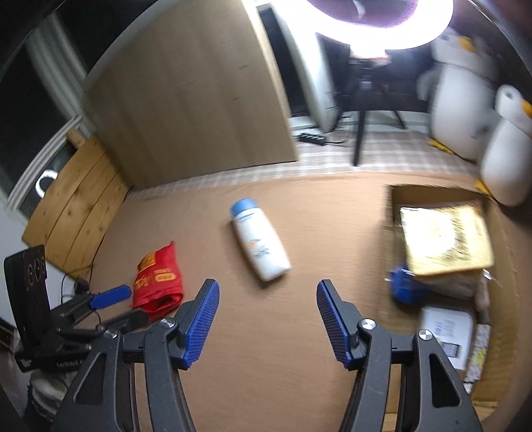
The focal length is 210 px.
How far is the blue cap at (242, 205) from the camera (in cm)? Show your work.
Actual size ≈ 3.9 cm
Edges: (230, 211), (254, 201)
Apparent size = √((254 - 230)² + (211 - 201)²) = 26 px
Distance from the camera = focal length · actual size / apparent size = 210 · 3.9 / 26 = 31.5 cm
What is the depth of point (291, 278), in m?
0.238
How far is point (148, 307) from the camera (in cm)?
26.2
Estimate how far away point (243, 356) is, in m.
0.202
